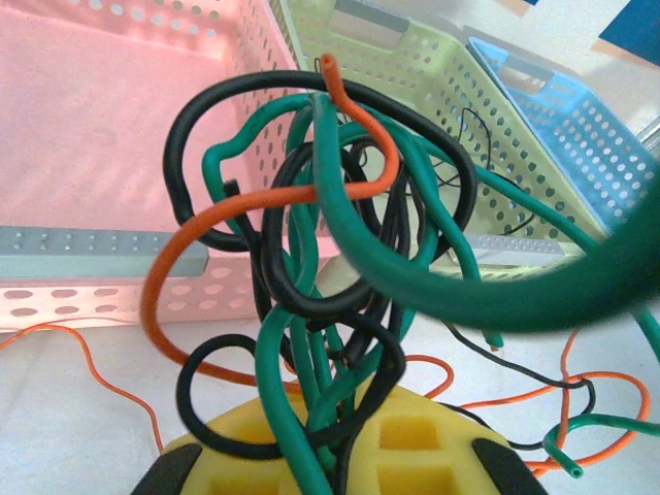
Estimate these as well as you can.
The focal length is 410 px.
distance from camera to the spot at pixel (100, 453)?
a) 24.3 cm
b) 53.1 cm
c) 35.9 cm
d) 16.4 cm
d
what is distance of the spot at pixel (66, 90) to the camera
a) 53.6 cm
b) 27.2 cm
b
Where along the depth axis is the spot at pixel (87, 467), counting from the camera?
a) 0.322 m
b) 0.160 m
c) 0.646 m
b
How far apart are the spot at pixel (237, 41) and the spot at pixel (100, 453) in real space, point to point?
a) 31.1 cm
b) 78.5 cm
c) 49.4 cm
a
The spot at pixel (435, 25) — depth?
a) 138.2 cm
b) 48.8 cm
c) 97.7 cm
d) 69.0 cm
b
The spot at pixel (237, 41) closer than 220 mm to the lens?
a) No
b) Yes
a
